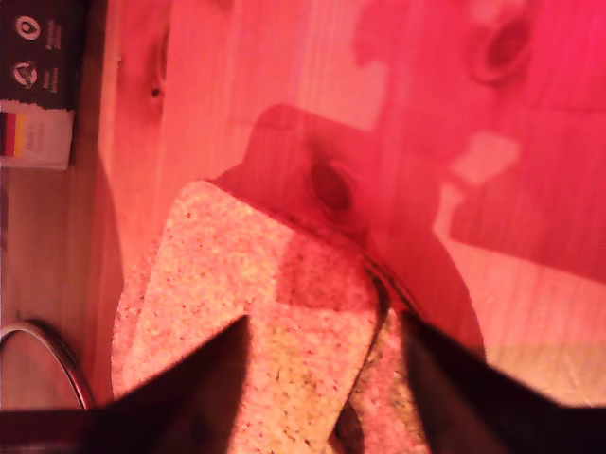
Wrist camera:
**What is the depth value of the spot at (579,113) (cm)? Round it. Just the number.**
14

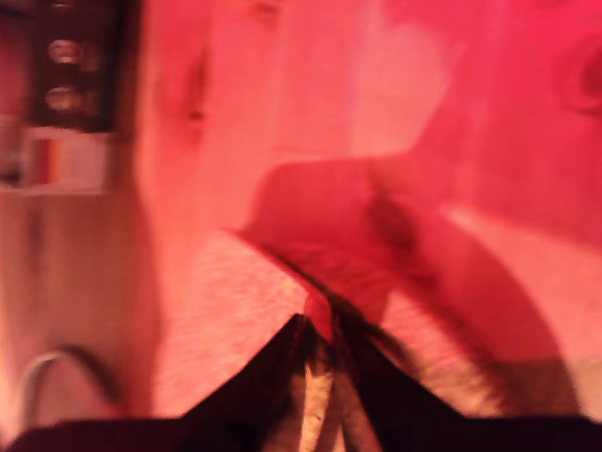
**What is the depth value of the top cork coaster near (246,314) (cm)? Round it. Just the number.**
17

